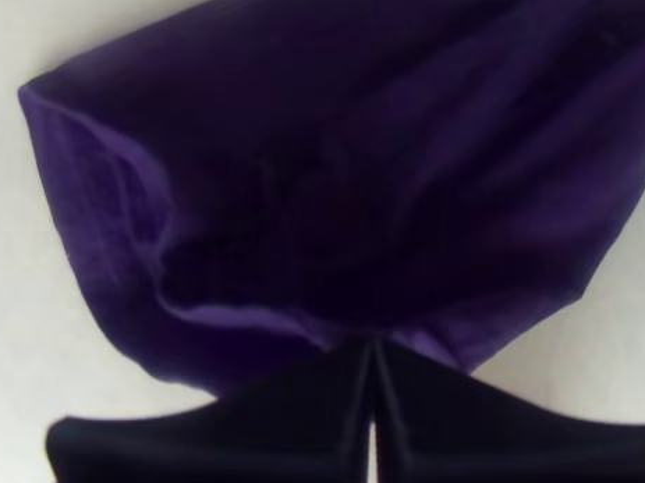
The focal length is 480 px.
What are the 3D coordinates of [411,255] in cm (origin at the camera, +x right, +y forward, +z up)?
(4.3, 23.2, -0.7)

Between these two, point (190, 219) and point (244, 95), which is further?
point (244, 95)

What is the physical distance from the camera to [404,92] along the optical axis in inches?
10.07

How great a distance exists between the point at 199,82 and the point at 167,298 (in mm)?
114

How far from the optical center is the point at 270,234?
21.8cm

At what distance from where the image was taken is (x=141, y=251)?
0.668ft

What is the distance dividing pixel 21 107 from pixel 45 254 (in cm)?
8.2

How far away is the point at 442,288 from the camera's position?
22.6 centimetres

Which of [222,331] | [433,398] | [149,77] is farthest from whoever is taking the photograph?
[149,77]

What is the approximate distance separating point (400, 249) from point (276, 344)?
3.00 inches

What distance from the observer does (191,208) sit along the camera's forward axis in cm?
20.8

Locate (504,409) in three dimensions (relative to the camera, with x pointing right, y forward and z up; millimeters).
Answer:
(24, 59, -23)

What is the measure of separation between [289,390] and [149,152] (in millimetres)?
170

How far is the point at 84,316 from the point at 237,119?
0.399ft

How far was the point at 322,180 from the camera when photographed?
9.21 inches

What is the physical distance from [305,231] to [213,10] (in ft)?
0.475

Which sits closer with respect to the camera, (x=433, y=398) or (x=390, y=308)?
(x=433, y=398)

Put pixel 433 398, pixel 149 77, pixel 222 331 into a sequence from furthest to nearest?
1. pixel 149 77
2. pixel 222 331
3. pixel 433 398

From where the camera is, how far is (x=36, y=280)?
0.197 metres

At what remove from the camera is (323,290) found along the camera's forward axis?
215 millimetres

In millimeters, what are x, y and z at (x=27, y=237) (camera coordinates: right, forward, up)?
(-144, 202, 1)

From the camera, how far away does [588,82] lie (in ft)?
0.924

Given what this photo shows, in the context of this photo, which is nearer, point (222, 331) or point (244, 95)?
point (222, 331)
